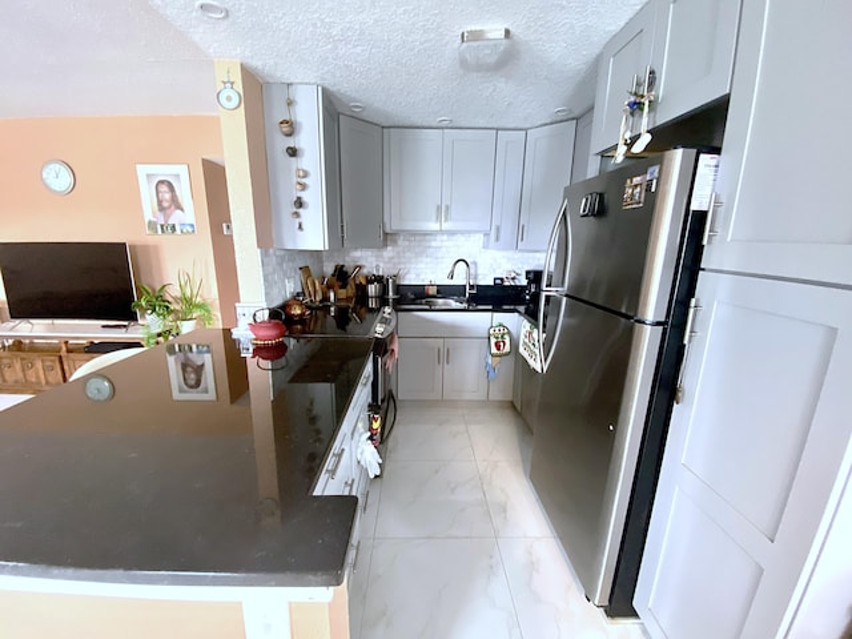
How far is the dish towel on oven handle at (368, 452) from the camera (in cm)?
138.5
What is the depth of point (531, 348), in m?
2.084
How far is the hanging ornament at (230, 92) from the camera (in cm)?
163.9
